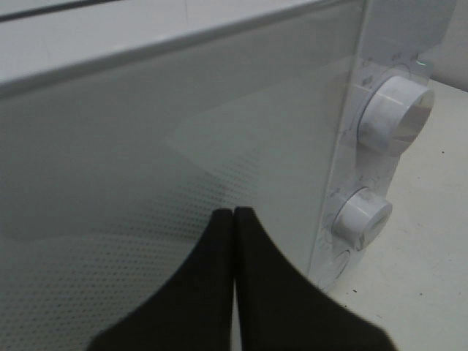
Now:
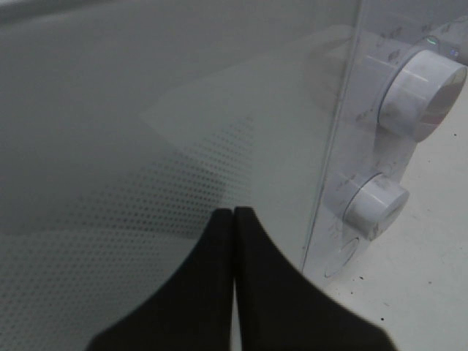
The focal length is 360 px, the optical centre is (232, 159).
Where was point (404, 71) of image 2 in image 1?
[378, 94]
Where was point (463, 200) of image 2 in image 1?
[452, 214]
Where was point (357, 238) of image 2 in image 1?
[348, 251]
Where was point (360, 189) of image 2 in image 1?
[346, 201]
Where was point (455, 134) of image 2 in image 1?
[443, 152]
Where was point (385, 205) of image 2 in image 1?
[369, 216]
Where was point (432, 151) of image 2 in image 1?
[421, 168]
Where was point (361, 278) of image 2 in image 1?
[354, 291]
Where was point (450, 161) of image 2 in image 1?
[438, 178]
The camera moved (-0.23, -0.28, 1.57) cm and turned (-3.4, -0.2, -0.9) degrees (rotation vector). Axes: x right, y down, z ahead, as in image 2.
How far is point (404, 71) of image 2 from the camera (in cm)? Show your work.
In image 1: (378, 94)
Lens distortion: small
Without the rotation = (378, 94) rotated by (3.4, 0.2, 0.9) degrees = (382, 74)
Shift in x = 382 - 404 = -22 px
Pixels from centre = 382 - 232 = 150 px
Depth = (focal length × move right - pixels from centre × move ahead) / shift = (360 × (-0.23) - 150 × 1.57) / (-22) = (-82.8 - 235.5) / (-22) = -318.3 / (-22) = 14.5 cm
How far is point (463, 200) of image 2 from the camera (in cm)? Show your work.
In image 1: (452, 214)
Lens distortion: small
Without the rotation = (452, 214) rotated by (3.4, 0.2, 0.9) degrees = (451, 196)
Shift in x = 451 - 463 = -12 px
Pixels from centre = 451 - 232 = 219 px
Depth = (focal length × move right - pixels from centre × move ahead) / shift = (360 × (-0.23) - 219 × 1.57) / (-12) = (-82.8 - 343.83) / (-12) = -426.63 / (-12) = 35.6 cm
